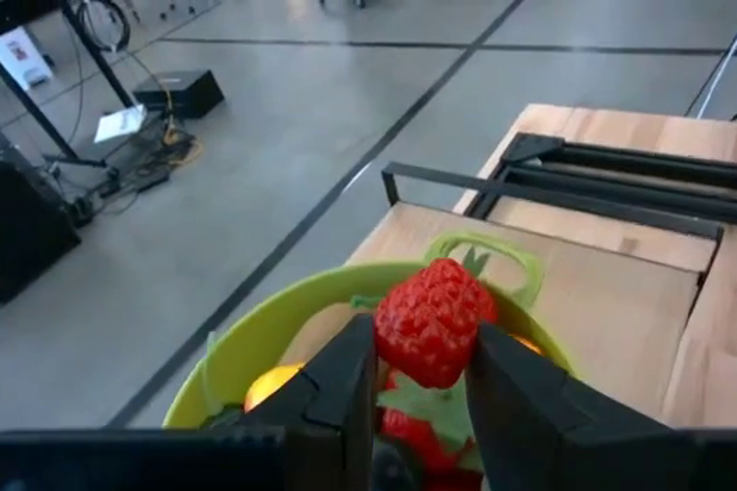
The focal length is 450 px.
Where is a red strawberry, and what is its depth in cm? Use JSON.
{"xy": [432, 308], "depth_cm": 9.5}
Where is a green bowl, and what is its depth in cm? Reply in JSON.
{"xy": [249, 349], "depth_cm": 19.2}
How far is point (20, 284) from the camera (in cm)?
213.5
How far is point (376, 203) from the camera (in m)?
2.034
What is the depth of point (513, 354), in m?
0.083
